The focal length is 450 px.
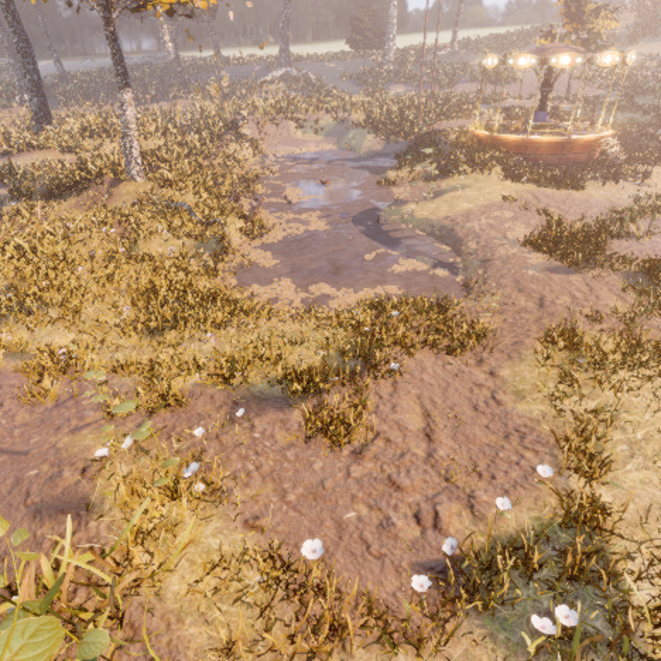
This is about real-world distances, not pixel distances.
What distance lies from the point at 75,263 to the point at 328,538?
12344 millimetres

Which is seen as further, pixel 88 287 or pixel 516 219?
pixel 516 219

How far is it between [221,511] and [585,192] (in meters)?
20.8

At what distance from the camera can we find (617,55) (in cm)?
2308

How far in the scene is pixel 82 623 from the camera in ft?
15.6

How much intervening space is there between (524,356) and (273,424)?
539 centimetres

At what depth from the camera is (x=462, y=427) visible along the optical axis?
7.85 m

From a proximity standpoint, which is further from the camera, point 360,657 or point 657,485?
point 657,485

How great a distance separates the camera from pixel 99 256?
49.2ft

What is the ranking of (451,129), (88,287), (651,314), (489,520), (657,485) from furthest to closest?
1. (451,129)
2. (88,287)
3. (651,314)
4. (657,485)
5. (489,520)

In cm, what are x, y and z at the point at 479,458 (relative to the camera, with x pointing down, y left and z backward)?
(203, -235, -715)

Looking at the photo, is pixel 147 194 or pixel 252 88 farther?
pixel 252 88

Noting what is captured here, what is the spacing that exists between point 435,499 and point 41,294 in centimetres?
1187

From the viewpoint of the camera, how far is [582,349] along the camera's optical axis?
8.66 meters

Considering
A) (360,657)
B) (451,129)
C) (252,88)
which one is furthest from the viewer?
(252,88)

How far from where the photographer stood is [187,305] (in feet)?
38.7

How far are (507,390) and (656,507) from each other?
3.08m

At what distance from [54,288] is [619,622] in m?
13.7

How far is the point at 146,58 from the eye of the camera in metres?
69.5

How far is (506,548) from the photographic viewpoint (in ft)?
18.3

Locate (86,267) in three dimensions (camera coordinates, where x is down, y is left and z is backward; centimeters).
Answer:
(-189, 741, -1361)

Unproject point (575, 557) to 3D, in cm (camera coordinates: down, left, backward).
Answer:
(254, -274, -504)

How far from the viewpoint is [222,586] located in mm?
5058
